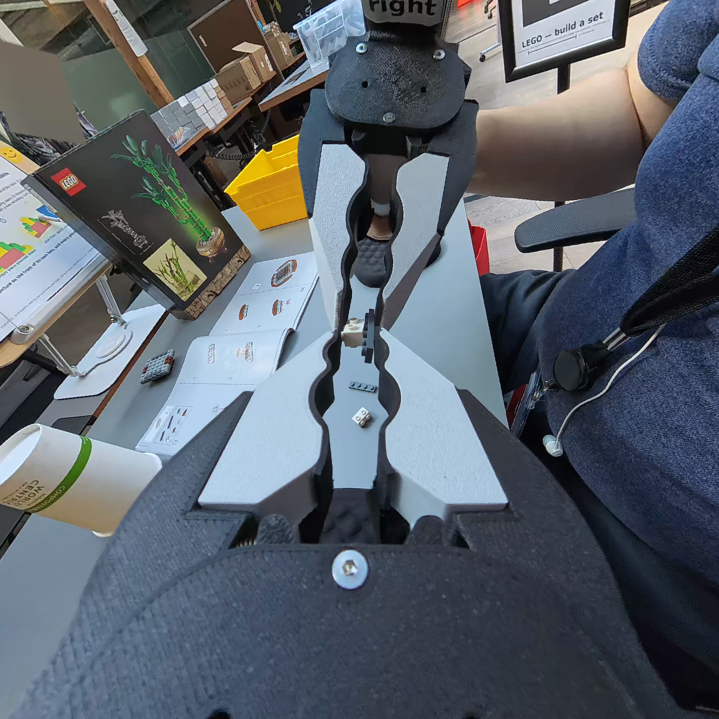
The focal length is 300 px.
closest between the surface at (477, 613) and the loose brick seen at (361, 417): The surface at (477, 613)
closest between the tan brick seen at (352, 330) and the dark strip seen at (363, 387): The tan brick
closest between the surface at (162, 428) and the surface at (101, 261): The surface at (162, 428)
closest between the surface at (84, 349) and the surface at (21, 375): The surface at (21, 375)
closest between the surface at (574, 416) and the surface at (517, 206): The surface at (574, 416)
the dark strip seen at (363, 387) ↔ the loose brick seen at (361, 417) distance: 1.5 inches
